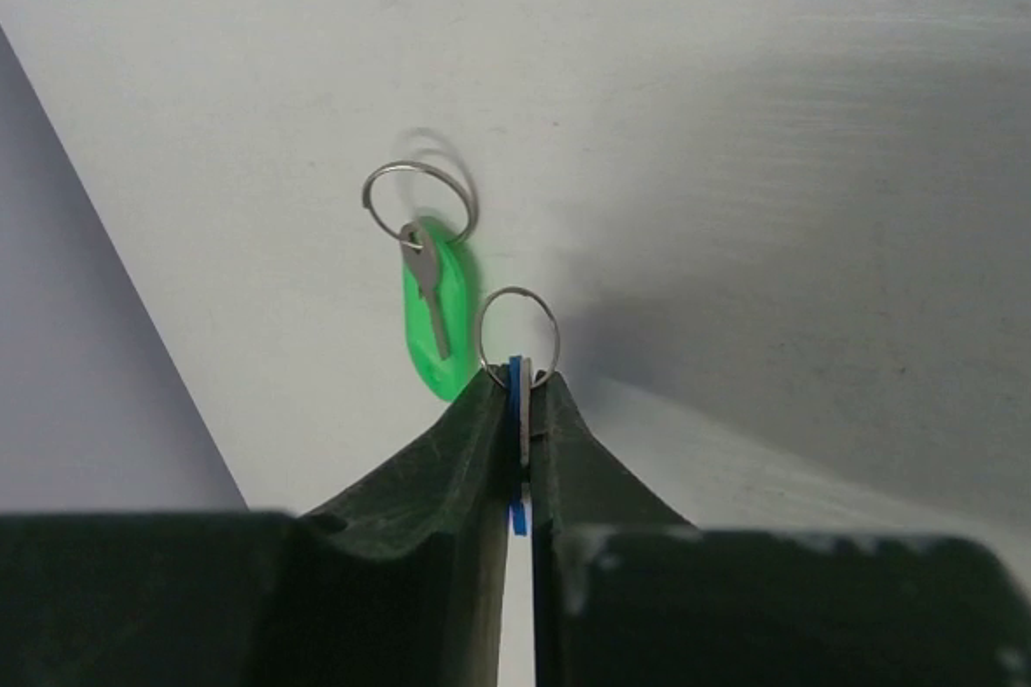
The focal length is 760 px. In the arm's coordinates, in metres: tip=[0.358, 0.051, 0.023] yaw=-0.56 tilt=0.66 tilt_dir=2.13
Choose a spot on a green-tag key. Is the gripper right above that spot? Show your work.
Green-tag key: pixel (435, 316)
Spot straight below the gripper: (564, 347)
Error right in the image ≈ -0.031 m
Error up in the image ≈ -0.001 m
Image right, in the arm's axes = (cos(yaw), sin(yaw)) = (cos(-0.56), sin(-0.56)) = (0.847, -0.531)
Image up, in the arm's axes = (-sin(yaw), cos(yaw)) = (0.531, 0.847)
Move = error right × image right + error up × image up = -0.031 × (0.847, -0.531) + (-0.001) × (0.531, 0.847) = (-0.027, 0.016) m
Goal = tip + move = (0.358, 0.051) + (-0.027, 0.016) = (0.331, 0.067) m
Distance to move = √((-0.027)² + 0.016²) = 0.031 m
Lined up (within 0.02 m)? 0.031 ≥ 0.02, so no
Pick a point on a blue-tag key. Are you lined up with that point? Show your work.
Blue-tag key: pixel (517, 393)
Spot straight below the gripper: (564, 347)
Error right in the image ≈ 0.010 m, ignoring height (the point only appears left of the landing spot because of the viewpoint)
Error up in the image ≈ 0.014 m, ignoring height (the point only appears below the landing spot because of the viewpoint)
Image right, in the arm's axes = (cos(yaw), sin(yaw)) = (cos(-0.56), sin(-0.56)) = (0.847, -0.531)
Image up, in the arm's axes = (-sin(yaw), cos(yaw)) = (0.531, 0.847)
Move = error right × image right + error up × image up = 0.010 × (0.847, -0.531) + 0.014 × (0.531, 0.847) = (0.016, 0.007) m
Goal = tip + move = (0.358, 0.051) + (0.016, 0.007) = (0.374, 0.058) m
Distance to move = √(0.016² + 0.007²) = 0.017 m
Lined up (within 0.02 m)? 0.017 < 0.02, so yes
